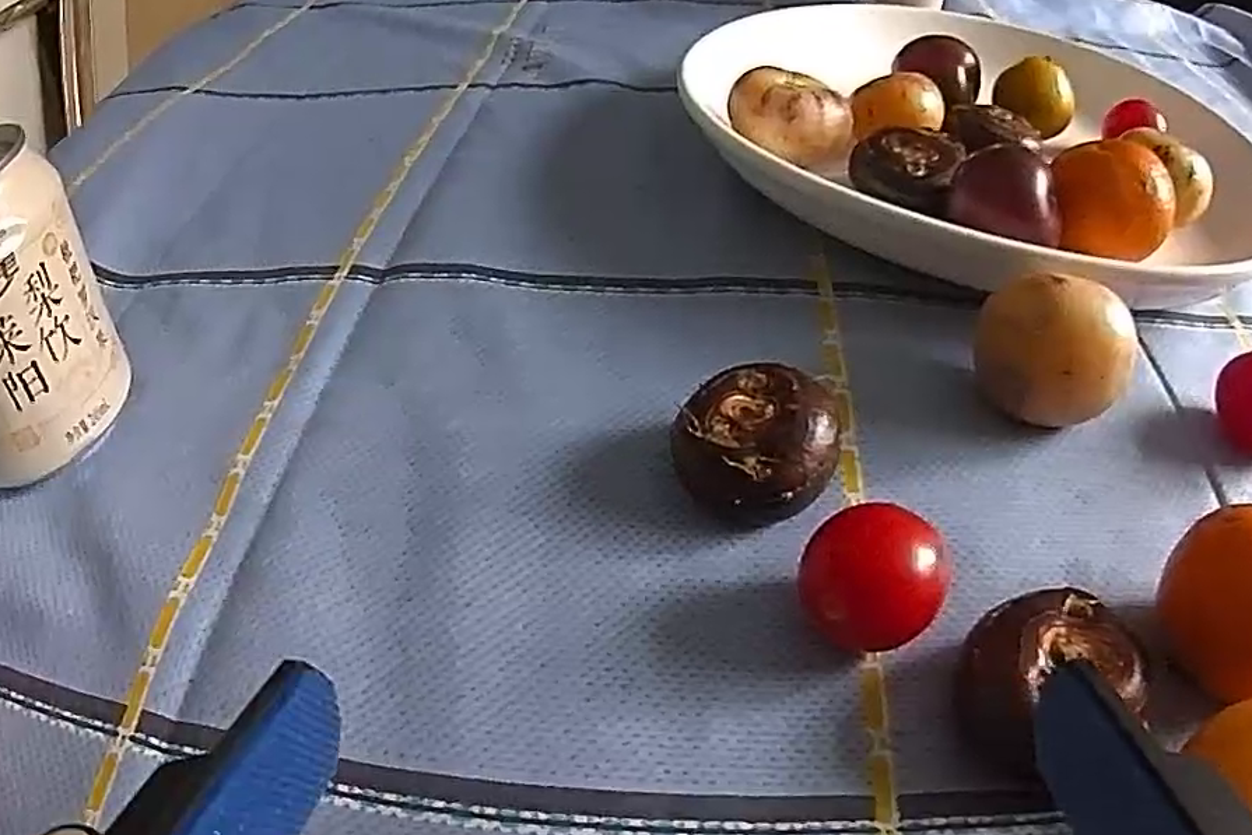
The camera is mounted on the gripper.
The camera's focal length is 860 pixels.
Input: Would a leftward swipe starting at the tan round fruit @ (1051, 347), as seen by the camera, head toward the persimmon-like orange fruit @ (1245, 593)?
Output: no
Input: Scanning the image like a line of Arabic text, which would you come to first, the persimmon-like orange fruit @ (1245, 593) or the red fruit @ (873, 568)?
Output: the persimmon-like orange fruit
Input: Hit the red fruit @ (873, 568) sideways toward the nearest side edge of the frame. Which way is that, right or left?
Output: right
